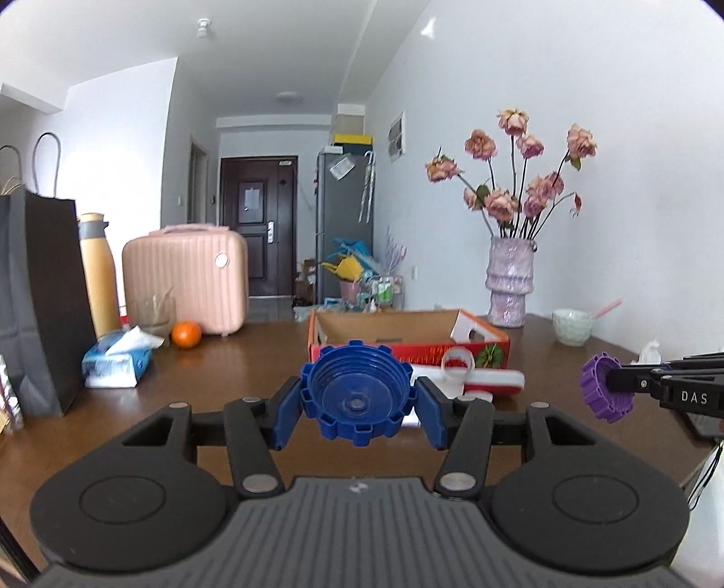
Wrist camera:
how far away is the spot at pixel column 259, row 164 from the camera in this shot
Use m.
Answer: 4.55 meters
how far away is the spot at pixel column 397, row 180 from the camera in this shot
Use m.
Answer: 2.49 meters
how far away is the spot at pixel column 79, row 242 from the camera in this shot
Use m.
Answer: 0.47 meters
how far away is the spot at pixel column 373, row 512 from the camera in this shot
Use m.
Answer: 0.05 meters
